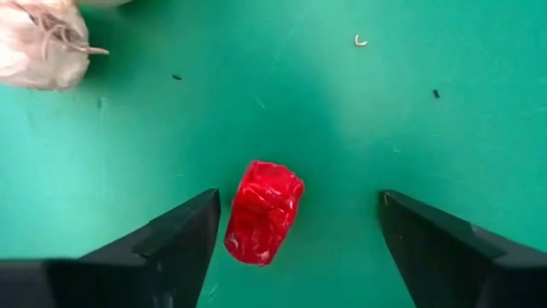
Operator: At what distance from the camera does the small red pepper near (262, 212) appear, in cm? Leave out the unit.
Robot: 9
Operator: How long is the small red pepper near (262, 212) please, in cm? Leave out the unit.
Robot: 4
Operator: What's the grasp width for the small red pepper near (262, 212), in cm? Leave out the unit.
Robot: 2
